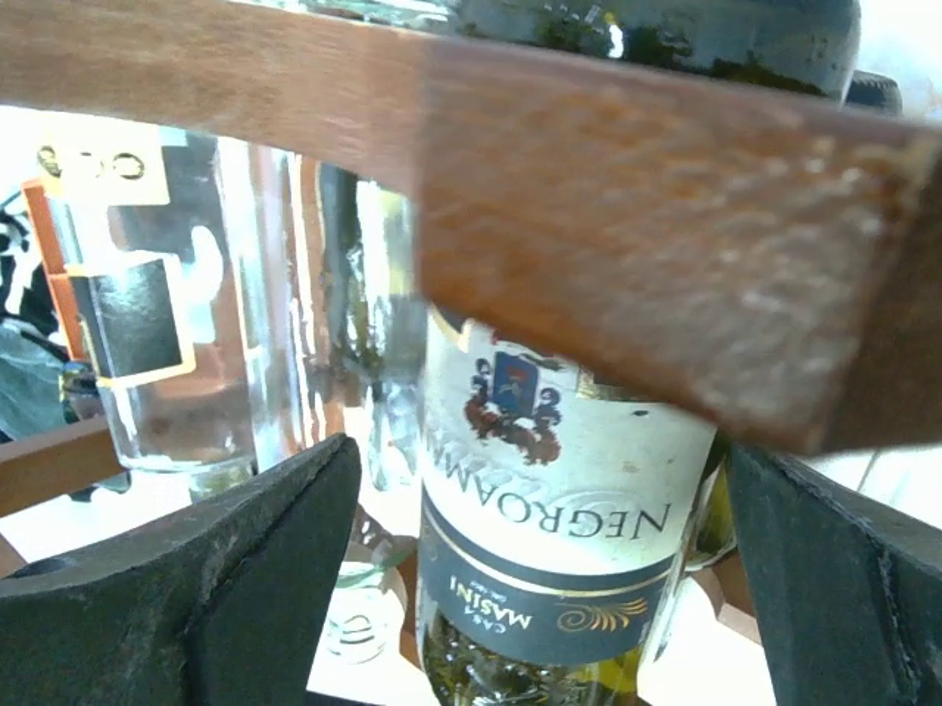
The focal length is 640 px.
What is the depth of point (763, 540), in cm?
12.3
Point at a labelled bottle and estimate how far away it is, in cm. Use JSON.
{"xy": [561, 462], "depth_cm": 12.3}
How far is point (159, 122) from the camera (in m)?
0.077
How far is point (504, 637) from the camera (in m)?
0.148
